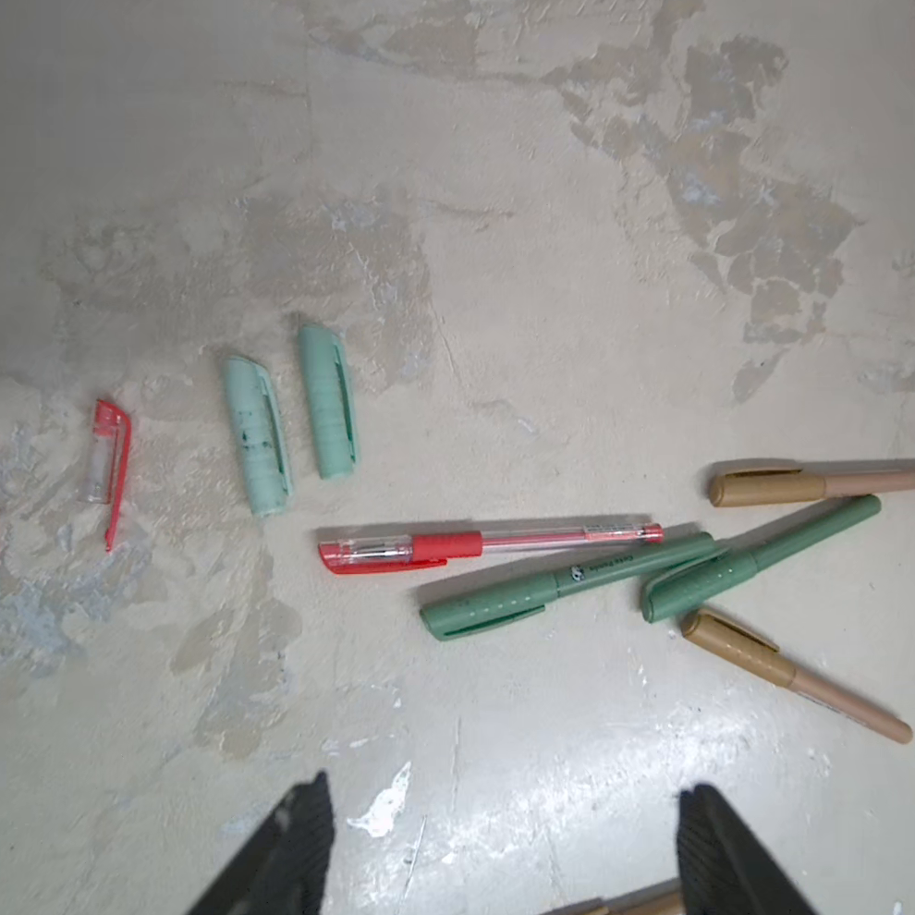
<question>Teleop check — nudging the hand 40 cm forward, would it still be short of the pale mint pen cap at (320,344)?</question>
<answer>no</answer>
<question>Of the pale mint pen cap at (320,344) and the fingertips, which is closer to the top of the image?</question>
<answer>the pale mint pen cap at (320,344)</answer>
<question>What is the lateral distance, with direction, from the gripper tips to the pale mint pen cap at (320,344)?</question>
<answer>7.0 cm left</answer>
